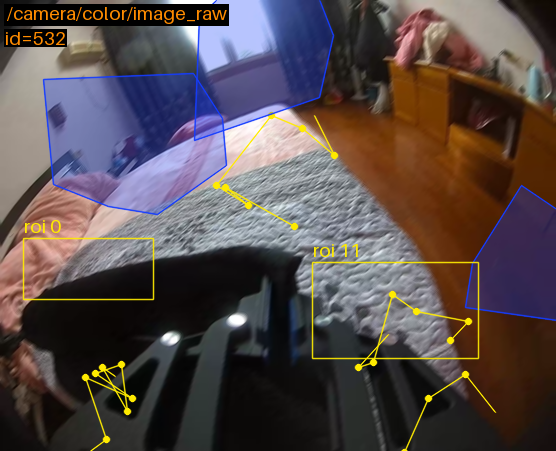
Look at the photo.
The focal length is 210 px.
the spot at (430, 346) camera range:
220 mm.
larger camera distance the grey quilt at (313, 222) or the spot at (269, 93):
The spot at (269, 93).
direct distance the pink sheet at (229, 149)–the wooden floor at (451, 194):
1273 mm.
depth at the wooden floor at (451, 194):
949 mm.
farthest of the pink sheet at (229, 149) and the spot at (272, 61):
The spot at (272, 61).
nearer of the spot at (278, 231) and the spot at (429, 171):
The spot at (278, 231).
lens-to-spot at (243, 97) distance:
2688 mm.
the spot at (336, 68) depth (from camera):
2457 mm.
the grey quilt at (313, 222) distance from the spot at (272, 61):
3075 mm.
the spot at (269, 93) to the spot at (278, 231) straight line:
3008 mm.
